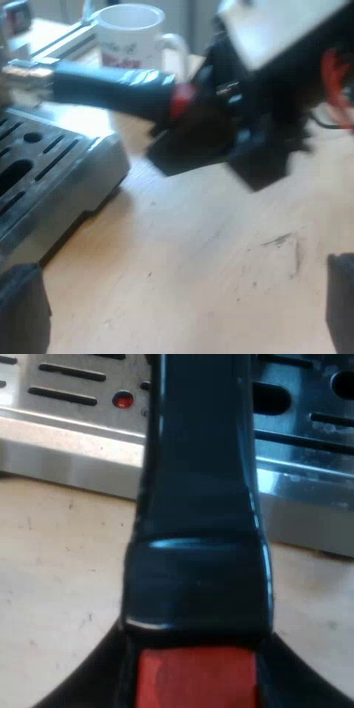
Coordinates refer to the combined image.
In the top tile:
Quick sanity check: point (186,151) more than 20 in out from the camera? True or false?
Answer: false
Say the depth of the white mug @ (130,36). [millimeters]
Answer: approx. 516 mm
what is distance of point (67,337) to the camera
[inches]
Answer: approx. 12.6 in
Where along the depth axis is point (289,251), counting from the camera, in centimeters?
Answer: approx. 39.0 cm
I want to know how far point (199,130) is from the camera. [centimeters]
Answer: approx. 24.2 cm
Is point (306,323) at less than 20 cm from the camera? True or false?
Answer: false
